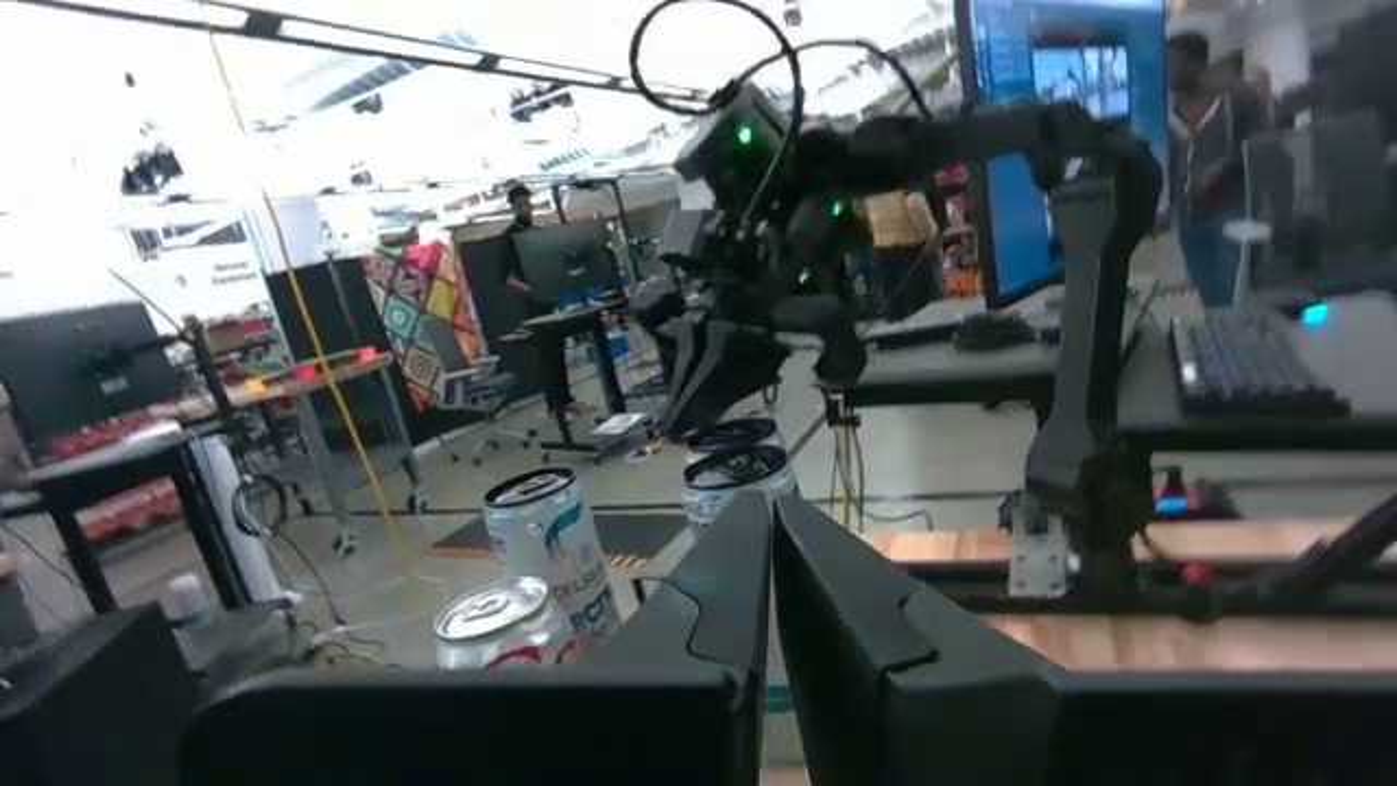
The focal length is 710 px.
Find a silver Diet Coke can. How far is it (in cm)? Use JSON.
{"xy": [503, 629], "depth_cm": 31.3}
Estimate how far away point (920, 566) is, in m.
0.78
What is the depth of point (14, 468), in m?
2.56
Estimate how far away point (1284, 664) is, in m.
0.54
